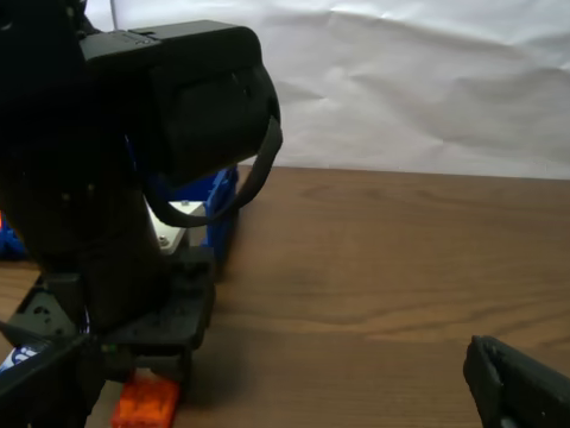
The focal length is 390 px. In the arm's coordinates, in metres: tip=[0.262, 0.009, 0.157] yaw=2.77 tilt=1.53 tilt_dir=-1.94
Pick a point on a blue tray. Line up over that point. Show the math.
Blue tray: pixel (213, 195)
Where the gripper would land: below the picture
Error right in the picture ≈ -0.074 m
Error up in the picture ≈ 0.249 m
Picture right, in the arm's axes = (cos(yaw), sin(yaw)) = (cos(2.77), sin(2.77)) = (-0.932, 0.363)
Picture up, in the arm's axes = (-sin(yaw), cos(yaw)) = (-0.363, -0.932)
Move = error right × picture right + error up × picture up = -0.074 × (-0.932, 0.363) + 0.249 × (-0.363, -0.932) = (-0.021, -0.259) m
Target = tip + move = (0.262, 0.009) + (-0.021, -0.259) = (0.241, -0.250) m
Length of the move = √((-0.021)² + (-0.259)²) = 0.260 m
Lined up before moving (within 0.02 m)? 0.260 ≥ 0.02, so no
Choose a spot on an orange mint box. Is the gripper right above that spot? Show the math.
Orange mint box: pixel (144, 402)
Where the gripper would land: below the picture
Error right in the picture ≈ -0.091 m
Error up in the picture ≈ 0.080 m
Picture right, in the arm's axes = (cos(yaw), sin(yaw)) = (cos(2.77), sin(2.77)) = (-0.932, 0.363)
Picture up, in the arm's axes = (-sin(yaw), cos(yaw)) = (-0.363, -0.932)
Move = error right × picture right + error up × picture up = -0.091 × (-0.932, 0.363) + 0.080 × (-0.363, -0.932) = (0.056, -0.108) m
Target = tip + move = (0.262, 0.009) + (0.056, -0.108) = (0.318, -0.099) m
Length of the move = √(0.056² + (-0.108)²) = 0.122 m
Lined up (within 0.02 m)? 0.122 ≥ 0.02, so no
